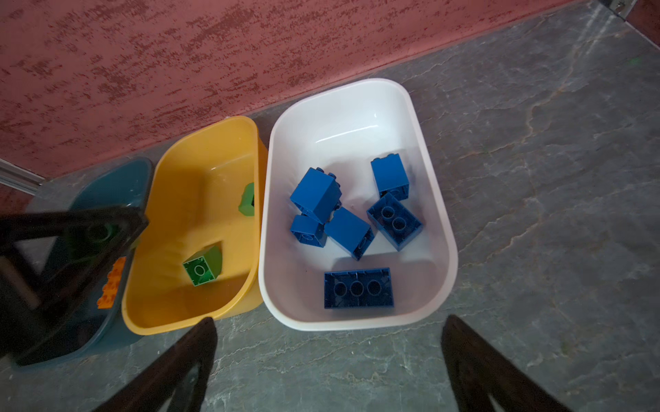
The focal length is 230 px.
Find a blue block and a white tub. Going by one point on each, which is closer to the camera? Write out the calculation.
Blue block: pixel (354, 288), depth ≈ 22.2 cm
White tub: pixel (354, 123), depth ≈ 31.6 cm
Depths: 22.2 < 31.6
Answer: blue block
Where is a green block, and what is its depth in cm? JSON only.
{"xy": [202, 266], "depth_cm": 28.2}
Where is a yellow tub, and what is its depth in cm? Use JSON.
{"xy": [207, 168], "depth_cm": 37.6}
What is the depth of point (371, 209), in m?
0.246
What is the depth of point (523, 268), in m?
0.205
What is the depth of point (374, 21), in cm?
34.4
